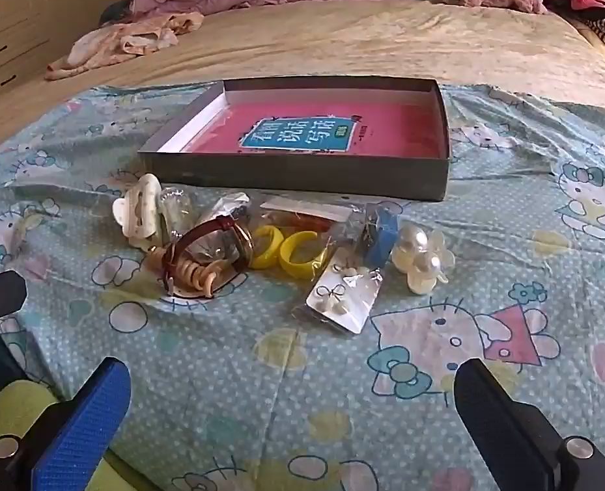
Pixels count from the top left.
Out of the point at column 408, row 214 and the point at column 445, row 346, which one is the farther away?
The point at column 408, row 214
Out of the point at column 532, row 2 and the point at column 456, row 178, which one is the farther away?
The point at column 532, row 2
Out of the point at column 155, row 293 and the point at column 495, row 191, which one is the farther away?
The point at column 495, row 191
